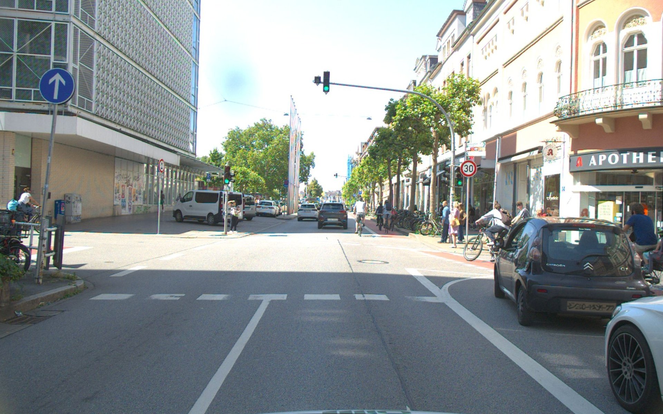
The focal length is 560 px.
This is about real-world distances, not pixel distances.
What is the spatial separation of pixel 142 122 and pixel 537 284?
3460 cm

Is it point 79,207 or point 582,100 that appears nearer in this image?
point 582,100

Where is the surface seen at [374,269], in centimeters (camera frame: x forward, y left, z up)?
(1306, -88, -146)

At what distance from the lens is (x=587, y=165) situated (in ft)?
75.2

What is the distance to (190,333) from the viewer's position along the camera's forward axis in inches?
263

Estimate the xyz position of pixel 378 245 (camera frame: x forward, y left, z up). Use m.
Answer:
(20.60, -1.56, -1.47)

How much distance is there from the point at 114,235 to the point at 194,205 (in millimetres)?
9584

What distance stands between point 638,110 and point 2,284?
67.3 feet

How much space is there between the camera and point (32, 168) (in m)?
26.4

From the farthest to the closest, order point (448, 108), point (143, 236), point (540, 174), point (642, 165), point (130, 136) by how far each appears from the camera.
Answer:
point (130, 136)
point (540, 174)
point (448, 108)
point (143, 236)
point (642, 165)

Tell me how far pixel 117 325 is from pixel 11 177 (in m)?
20.4

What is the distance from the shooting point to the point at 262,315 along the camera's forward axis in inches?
305

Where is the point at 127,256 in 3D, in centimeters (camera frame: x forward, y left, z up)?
(1531, 575, -137)

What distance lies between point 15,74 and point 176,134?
19140 millimetres

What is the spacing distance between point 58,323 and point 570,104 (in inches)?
821

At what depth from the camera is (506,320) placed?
772cm

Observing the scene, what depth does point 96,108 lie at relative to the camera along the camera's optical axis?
30135mm

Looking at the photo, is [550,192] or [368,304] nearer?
[368,304]

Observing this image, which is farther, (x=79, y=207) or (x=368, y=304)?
(x=79, y=207)

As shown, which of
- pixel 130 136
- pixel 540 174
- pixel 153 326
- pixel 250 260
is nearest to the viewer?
pixel 153 326

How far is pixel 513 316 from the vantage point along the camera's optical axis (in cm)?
809

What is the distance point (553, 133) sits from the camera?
25.8 m

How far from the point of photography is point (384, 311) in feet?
26.5
